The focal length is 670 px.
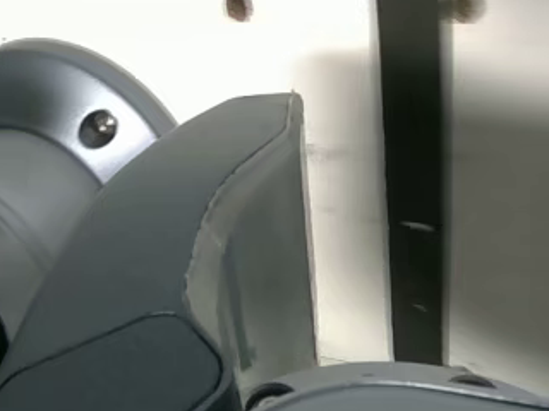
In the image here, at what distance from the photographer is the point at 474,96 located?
0.593ft

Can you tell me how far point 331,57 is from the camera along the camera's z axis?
18.9cm

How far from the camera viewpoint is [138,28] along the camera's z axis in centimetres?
20.7

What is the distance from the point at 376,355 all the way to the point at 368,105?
10.3cm

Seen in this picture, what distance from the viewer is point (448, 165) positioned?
19.5cm

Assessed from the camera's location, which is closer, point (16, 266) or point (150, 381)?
point (150, 381)

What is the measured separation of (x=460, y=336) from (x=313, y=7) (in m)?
0.123

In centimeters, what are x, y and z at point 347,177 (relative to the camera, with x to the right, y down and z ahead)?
(2.3, -0.9, 21.0)

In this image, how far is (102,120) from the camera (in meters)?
0.216

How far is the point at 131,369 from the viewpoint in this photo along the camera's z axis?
7.1 cm

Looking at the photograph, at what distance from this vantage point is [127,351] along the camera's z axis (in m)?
0.072

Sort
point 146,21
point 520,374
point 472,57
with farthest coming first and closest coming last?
point 520,374
point 146,21
point 472,57

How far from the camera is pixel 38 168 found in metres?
0.206

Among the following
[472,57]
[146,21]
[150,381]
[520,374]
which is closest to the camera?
[150,381]

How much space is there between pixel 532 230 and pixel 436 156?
3.6 cm

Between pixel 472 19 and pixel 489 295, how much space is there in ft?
0.304

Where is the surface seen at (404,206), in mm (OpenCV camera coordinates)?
(41, 0, 209)

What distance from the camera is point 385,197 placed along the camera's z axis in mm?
210

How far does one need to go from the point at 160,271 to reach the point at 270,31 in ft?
0.413

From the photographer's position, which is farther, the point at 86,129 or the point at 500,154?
the point at 86,129

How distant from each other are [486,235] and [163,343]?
0.500ft

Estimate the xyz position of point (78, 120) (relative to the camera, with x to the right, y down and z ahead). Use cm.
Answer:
(-6.2, -2.7, 21.4)

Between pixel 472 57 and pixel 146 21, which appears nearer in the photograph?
pixel 472 57
